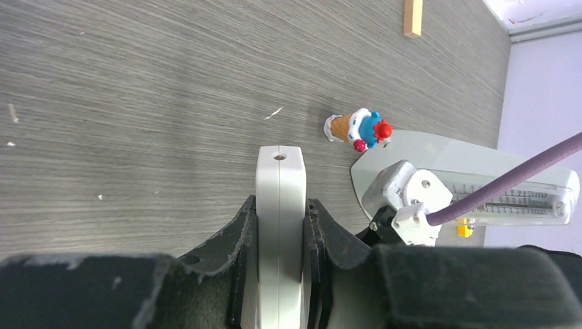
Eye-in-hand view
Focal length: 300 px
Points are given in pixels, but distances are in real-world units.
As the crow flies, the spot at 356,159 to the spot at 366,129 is 4 inches.
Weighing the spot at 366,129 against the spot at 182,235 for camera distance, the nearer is the spot at 182,235.
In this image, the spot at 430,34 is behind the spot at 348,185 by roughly 4 inches.
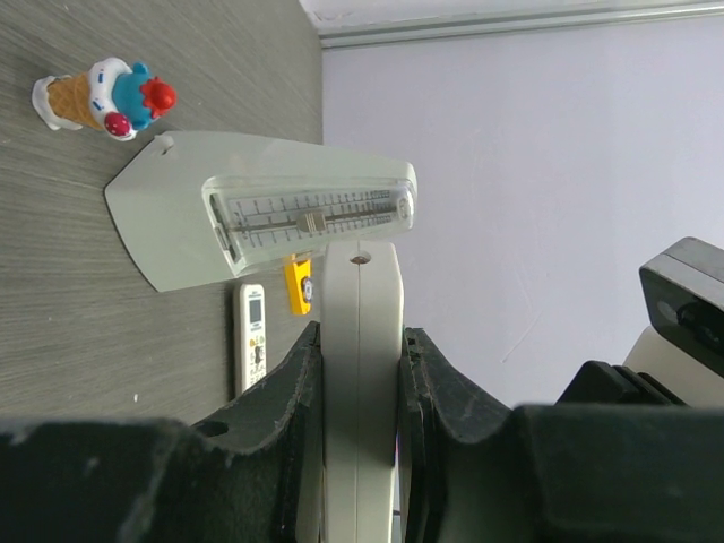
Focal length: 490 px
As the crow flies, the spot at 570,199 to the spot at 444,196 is 8 inches.
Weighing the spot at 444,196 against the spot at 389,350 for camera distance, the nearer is the spot at 389,350.
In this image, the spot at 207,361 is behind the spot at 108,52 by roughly 5 inches.
